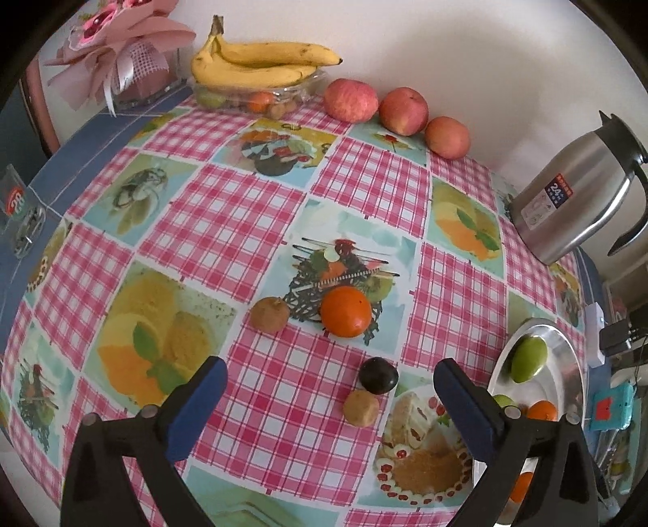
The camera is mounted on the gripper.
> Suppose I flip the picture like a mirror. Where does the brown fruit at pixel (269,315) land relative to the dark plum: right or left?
right
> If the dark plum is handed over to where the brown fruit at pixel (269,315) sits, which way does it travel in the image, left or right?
left
